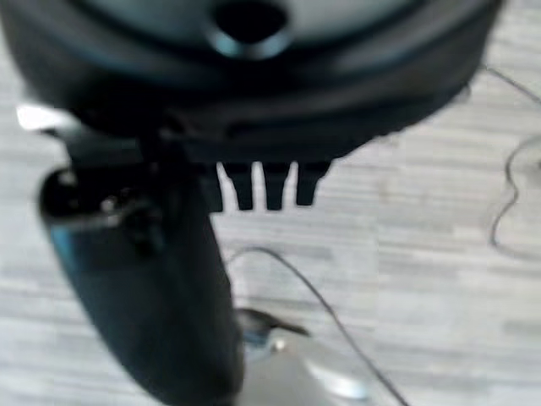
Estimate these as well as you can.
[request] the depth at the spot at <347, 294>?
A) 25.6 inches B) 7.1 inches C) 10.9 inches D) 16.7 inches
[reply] A) 25.6 inches
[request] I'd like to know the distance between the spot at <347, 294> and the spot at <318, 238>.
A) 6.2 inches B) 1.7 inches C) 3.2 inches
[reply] A) 6.2 inches
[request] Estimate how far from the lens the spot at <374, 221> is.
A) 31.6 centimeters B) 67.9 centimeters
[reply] B) 67.9 centimeters
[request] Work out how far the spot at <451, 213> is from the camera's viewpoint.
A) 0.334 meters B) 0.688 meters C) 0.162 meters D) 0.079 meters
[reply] B) 0.688 meters
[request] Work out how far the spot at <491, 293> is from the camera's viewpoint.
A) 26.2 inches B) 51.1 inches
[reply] A) 26.2 inches
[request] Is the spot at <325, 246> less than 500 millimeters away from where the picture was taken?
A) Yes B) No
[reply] B) No
